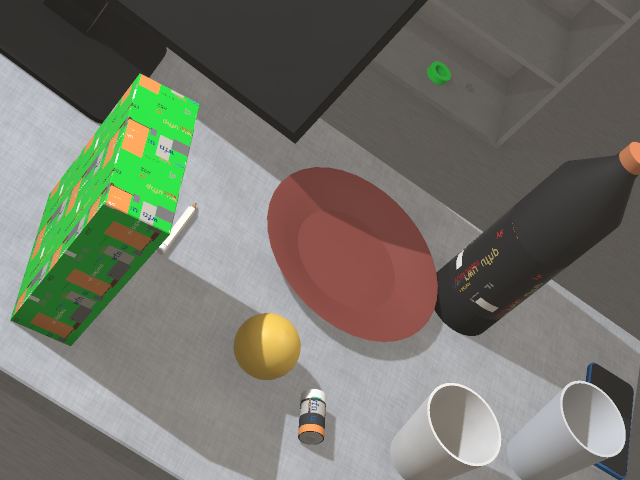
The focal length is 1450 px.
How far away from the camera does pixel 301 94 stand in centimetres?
151.4

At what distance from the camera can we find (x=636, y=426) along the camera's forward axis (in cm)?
306.9

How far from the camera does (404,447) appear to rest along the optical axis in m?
1.48

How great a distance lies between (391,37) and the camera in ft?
4.70

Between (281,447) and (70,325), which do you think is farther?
(281,447)

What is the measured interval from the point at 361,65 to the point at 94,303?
37.6cm

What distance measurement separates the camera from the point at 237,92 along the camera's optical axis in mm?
1540

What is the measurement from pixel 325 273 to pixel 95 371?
32.5 centimetres

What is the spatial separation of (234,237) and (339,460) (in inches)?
10.39

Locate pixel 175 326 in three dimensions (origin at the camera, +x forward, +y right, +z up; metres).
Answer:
(1.437, -0.143, -0.086)

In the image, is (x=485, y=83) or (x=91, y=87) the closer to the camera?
(x=91, y=87)

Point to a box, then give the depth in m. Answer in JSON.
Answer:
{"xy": [107, 211], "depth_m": 1.205}

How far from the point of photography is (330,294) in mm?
1571

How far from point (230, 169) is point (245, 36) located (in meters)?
0.17

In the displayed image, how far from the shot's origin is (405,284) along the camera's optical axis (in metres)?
1.64

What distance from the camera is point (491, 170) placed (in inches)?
128.62

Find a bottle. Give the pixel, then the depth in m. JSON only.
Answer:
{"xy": [535, 240], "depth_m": 1.535}

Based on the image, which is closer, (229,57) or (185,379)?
(185,379)

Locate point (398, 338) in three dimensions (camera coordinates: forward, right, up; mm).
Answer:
(1570, 85, -106)
